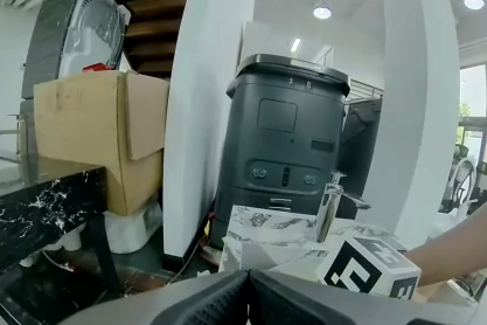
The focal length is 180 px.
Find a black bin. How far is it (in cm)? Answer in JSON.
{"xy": [287, 140], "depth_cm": 75.0}
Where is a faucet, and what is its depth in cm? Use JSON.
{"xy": [326, 211], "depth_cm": 39.9}
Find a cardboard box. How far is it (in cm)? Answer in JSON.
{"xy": [96, 140], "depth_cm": 44.7}
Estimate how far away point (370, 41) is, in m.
3.818
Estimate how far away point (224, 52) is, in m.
1.013
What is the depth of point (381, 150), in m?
0.623
